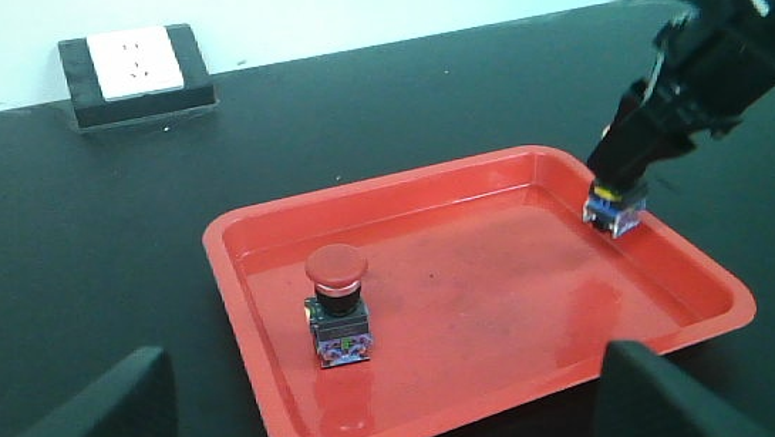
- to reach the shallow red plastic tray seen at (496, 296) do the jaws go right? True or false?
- True.
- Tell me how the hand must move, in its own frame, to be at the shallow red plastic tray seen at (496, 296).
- Right: 8.1 cm, down: 17.4 cm, forward: 35.6 cm.
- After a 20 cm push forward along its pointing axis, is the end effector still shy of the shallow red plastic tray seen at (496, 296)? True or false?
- True.
